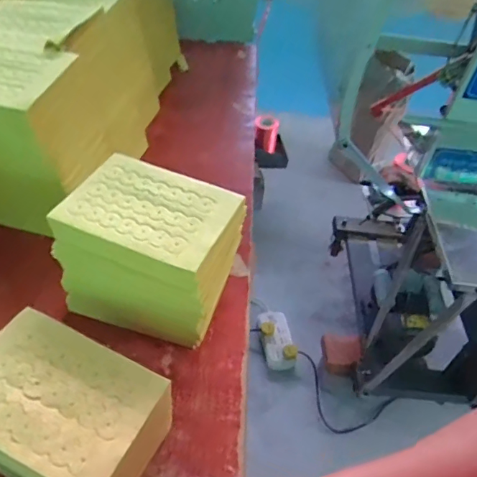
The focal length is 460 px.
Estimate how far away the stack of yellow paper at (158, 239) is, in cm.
51.8
